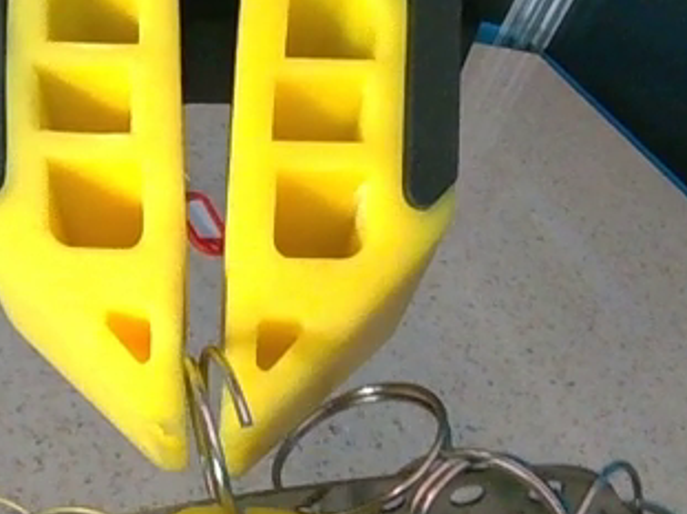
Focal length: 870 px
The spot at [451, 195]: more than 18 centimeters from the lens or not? No
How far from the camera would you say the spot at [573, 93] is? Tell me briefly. Approximately 84.6 centimeters.
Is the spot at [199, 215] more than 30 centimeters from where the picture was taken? Yes
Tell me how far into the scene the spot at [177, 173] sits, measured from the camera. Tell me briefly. Close to 9.5 centimeters.
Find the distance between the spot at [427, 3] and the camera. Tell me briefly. Roughly 10.3 centimeters.
